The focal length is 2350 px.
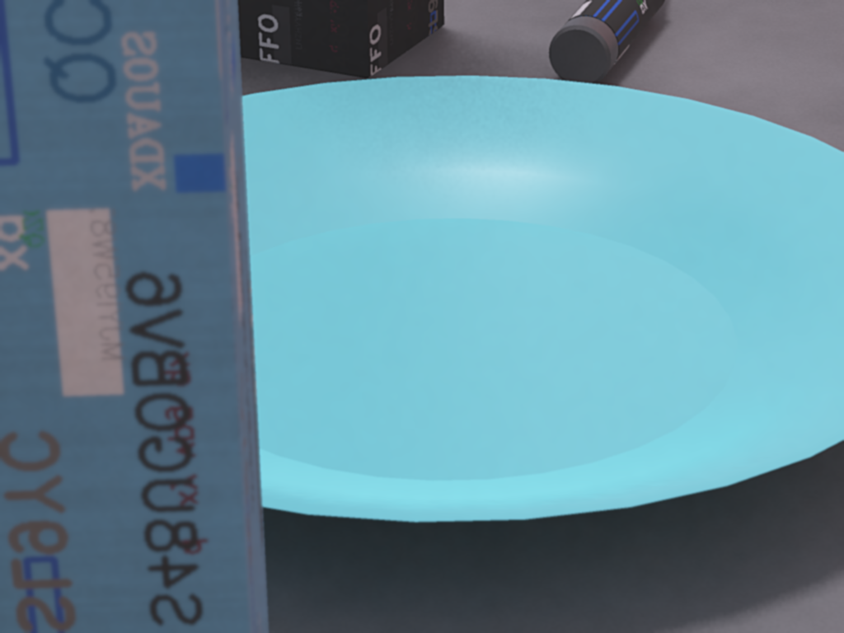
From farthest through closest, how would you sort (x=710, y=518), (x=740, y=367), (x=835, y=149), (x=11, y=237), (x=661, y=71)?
(x=661, y=71) → (x=835, y=149) → (x=740, y=367) → (x=710, y=518) → (x=11, y=237)

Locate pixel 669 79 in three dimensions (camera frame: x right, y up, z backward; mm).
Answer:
(73, 70, -690)

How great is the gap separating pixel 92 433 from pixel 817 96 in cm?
44.2

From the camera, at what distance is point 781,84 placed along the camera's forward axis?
2.248ft

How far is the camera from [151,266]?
25.9 centimetres

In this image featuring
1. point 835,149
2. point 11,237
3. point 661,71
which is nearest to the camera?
point 11,237

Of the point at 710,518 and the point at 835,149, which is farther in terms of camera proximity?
the point at 835,149

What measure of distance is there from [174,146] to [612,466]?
0.780 feet

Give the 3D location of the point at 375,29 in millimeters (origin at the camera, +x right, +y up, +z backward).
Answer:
(-14, 84, -690)

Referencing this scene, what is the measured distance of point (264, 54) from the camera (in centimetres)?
70.6

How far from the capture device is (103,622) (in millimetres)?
280

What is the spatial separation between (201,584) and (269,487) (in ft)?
0.569

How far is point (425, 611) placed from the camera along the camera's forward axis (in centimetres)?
44.1

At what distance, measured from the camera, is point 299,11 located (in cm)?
69.4

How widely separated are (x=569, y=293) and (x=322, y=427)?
3.31 inches

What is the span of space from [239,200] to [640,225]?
0.988ft

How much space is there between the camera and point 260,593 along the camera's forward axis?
318 mm

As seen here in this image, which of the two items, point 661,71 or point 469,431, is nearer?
point 469,431

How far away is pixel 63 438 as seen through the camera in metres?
0.268

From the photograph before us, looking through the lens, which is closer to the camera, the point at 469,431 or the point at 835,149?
the point at 469,431

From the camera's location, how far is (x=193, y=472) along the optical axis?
0.271 m

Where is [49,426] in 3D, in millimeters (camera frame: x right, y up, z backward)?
(-42, -13, -267)

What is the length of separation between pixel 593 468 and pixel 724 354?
0.204 ft
